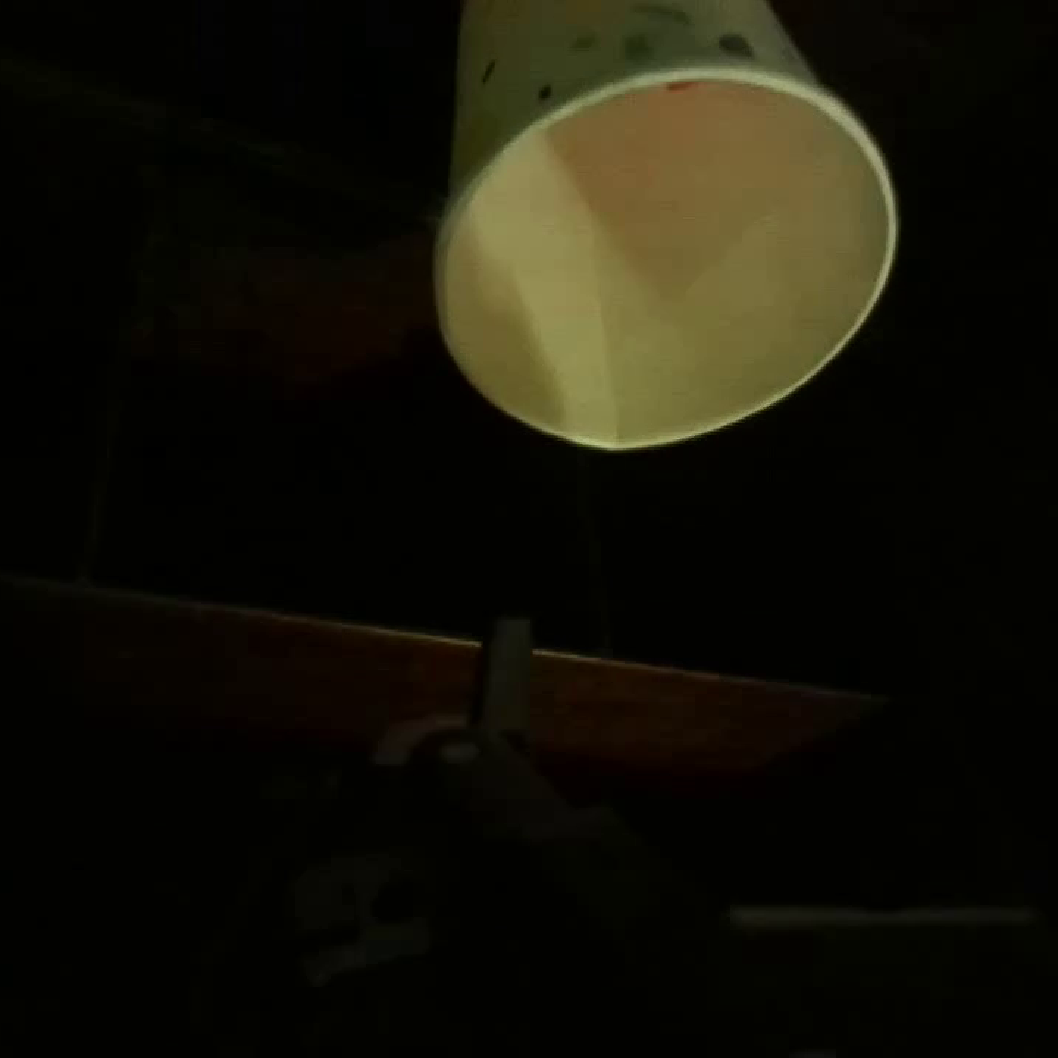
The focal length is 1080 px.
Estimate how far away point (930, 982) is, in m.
0.088
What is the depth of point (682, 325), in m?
0.232
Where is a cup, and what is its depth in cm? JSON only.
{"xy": [663, 257], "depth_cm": 23.4}
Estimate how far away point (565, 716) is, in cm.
28.5
